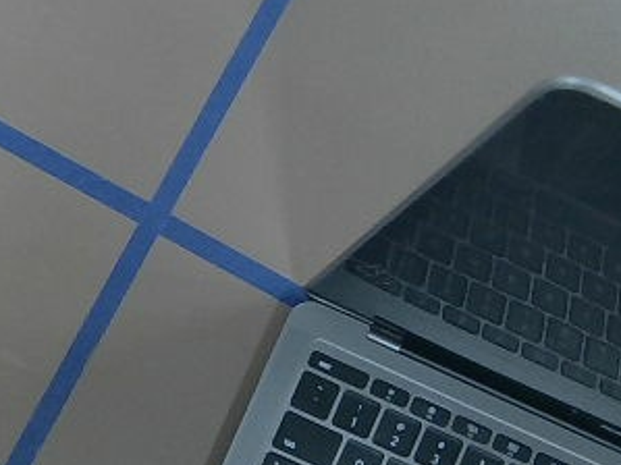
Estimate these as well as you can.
[request] What's nearer the camera in this picture, pixel (557,194) or pixel (262,383)?
[reply] pixel (557,194)
[request] Measure pixel (262,383) to pixel (302,102), straight line. In centimetres, please. No need to be exact. Digits only.
[reply] 12
[request] Please tell me the depth of pixel (302,102) as seen from the camera. In centimetres, please. No need to be exact. Digits only.
[reply] 42
[request] Less than 90 centimeters from the camera: is that where pixel (428,405) is? Write 1 for yes and 0 for no.
[reply] 1
[request] What is the distance between the camera and pixel (131,140) in centimetres? No need to be exact. Digits only.
[reply] 41
[request] Give me the range from the camera to pixel (372,374). In centimetres, please. No need to be exact. Digits only.
[reply] 42
[request] Tell me if pixel (291,318) is beyond 70 centimeters from the camera. Write 1 for yes and 0 for no.
[reply] 0
